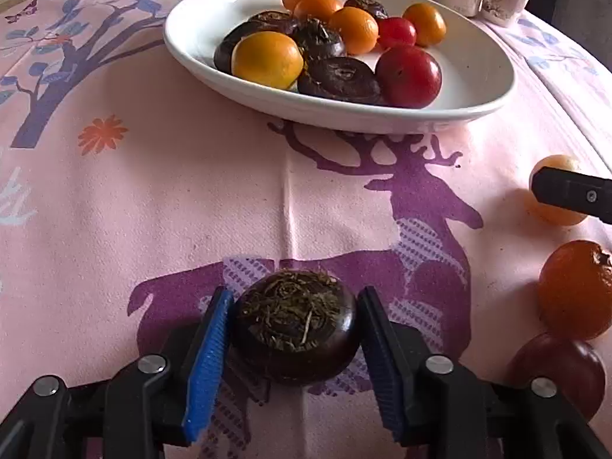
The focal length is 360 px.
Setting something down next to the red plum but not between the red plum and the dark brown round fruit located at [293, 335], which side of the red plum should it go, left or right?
right
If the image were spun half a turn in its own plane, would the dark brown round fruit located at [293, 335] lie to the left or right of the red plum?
right
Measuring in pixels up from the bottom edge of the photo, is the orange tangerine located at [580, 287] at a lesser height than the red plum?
no
